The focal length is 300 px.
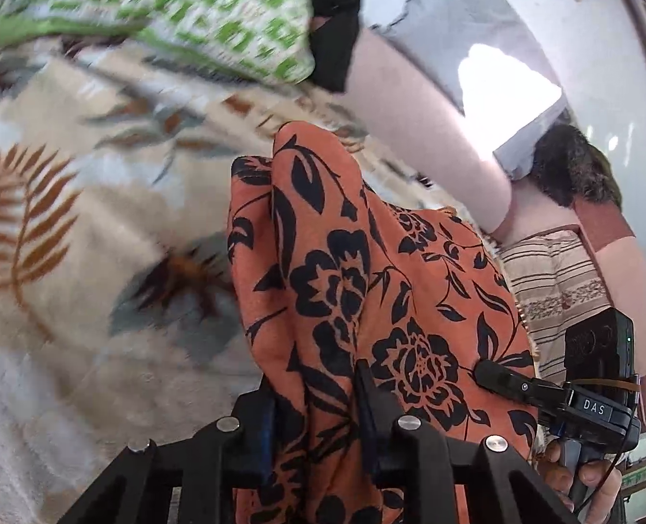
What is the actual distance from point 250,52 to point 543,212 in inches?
38.74

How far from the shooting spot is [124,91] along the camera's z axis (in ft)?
0.71

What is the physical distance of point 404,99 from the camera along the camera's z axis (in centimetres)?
51.6

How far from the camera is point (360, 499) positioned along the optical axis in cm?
8.2

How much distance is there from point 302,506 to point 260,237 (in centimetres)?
11.6

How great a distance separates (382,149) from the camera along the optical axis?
559 millimetres

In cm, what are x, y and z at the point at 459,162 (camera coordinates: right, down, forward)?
(32.3, -24.4, 62.2)

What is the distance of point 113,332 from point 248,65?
356 millimetres

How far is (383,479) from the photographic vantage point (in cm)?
6.5

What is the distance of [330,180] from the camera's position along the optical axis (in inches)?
5.35

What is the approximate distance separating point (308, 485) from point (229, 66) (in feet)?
1.45

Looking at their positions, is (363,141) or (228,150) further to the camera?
(363,141)

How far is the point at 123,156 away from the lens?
0.19 m

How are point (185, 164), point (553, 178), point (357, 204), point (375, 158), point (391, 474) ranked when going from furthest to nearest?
1. point (553, 178)
2. point (375, 158)
3. point (185, 164)
4. point (357, 204)
5. point (391, 474)

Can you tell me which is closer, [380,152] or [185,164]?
[185,164]

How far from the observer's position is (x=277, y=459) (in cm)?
8.4

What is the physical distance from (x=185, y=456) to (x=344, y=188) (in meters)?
0.13

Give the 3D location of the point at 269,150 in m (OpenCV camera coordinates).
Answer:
(-0.060, -0.128, 0.317)

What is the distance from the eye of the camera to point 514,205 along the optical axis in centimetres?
80.7

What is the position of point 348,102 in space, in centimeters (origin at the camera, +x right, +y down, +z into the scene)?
(4.9, -30.0, 49.4)

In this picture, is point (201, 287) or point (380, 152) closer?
point (201, 287)

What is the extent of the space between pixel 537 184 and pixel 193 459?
3.830ft

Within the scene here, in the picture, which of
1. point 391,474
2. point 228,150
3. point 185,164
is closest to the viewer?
point 391,474
